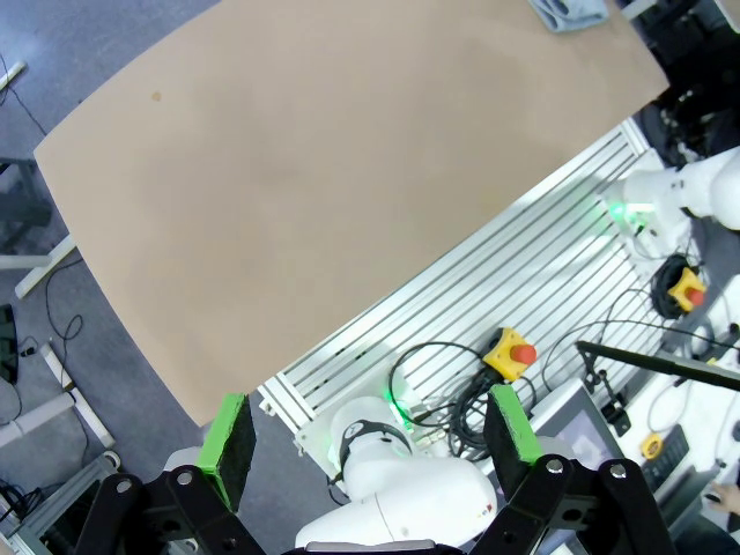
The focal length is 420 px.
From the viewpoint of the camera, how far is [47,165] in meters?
0.581

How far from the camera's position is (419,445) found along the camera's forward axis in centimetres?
80.2

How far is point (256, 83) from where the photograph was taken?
616 millimetres

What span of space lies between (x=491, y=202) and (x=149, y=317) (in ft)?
1.933

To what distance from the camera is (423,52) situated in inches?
25.21

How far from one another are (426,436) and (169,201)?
0.636 meters

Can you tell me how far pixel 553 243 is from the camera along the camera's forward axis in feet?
2.708

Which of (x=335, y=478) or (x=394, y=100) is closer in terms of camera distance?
(x=394, y=100)

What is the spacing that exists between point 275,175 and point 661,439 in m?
1.083

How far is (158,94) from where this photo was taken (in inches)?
23.58

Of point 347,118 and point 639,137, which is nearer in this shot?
point 347,118

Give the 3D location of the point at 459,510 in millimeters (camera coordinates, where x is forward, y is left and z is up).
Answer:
(408, -101, -244)

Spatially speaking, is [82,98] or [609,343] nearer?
[609,343]

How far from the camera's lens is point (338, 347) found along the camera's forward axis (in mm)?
790

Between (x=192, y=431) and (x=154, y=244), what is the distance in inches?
45.59

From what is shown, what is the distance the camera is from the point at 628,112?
0.689m

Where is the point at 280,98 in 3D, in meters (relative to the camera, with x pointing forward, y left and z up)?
(0.622, 0.140, 0.303)
